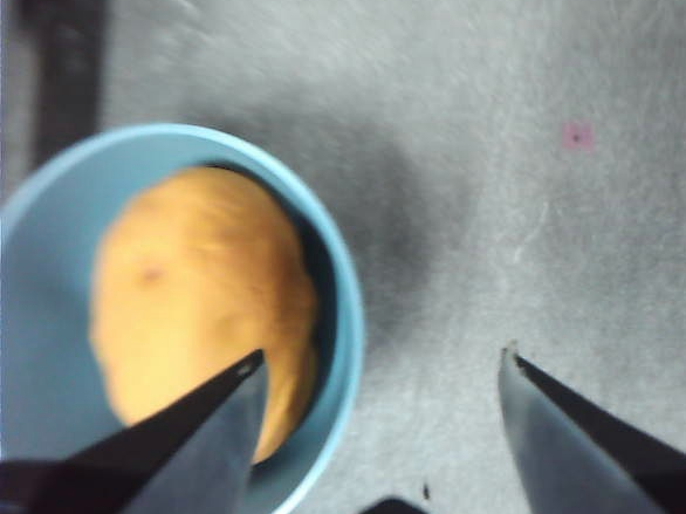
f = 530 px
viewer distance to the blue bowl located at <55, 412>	0.173 m
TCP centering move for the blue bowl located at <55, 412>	0.107 m left, 0.036 m down
